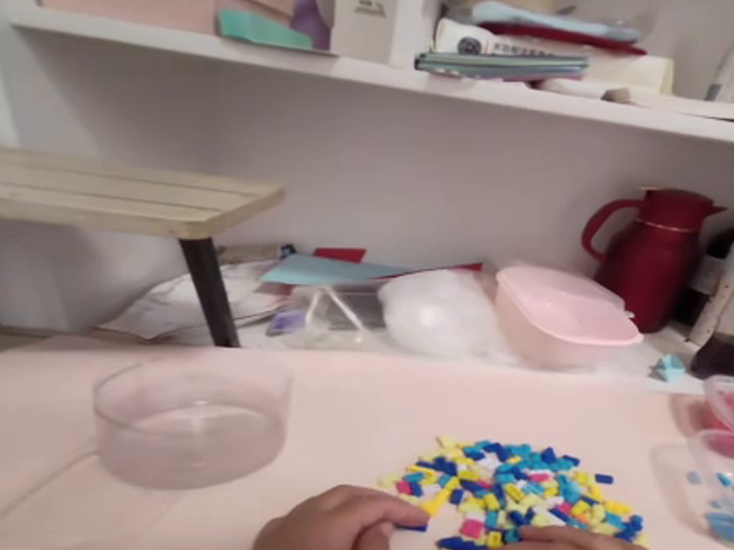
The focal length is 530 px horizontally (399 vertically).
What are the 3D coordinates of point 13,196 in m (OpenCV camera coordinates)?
(-0.180, -0.051, 0.336)

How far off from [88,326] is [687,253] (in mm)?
752

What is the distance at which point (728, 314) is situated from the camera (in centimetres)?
63.2

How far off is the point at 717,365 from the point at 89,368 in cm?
63.9

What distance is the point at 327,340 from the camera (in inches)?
22.31

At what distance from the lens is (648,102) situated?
432 millimetres

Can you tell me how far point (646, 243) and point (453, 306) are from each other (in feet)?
1.095

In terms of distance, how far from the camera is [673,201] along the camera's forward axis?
0.683 metres

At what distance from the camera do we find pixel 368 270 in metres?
0.852

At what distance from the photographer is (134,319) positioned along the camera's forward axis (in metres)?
0.620

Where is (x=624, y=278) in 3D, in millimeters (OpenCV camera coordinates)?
(380, 3, 729)

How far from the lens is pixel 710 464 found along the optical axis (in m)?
0.376

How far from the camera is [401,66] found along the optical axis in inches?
17.58

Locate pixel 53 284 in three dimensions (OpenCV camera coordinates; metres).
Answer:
(-0.284, 0.017, 0.573)

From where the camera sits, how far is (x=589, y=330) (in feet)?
1.790
